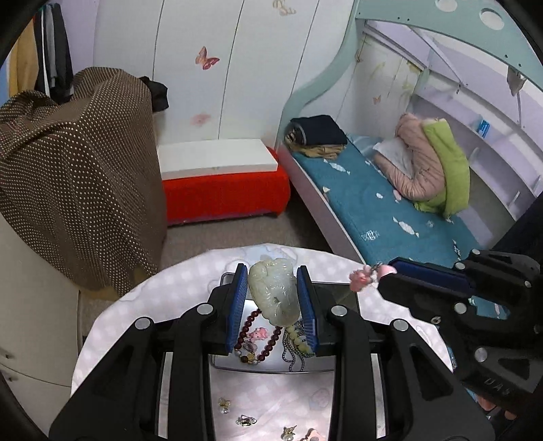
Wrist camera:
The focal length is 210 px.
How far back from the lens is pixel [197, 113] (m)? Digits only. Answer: 1.004
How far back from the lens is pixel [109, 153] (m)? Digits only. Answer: 0.371
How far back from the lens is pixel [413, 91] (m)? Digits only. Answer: 1.246
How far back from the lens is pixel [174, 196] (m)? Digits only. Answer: 0.934
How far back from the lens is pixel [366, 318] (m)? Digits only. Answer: 0.252
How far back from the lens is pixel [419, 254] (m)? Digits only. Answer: 0.771
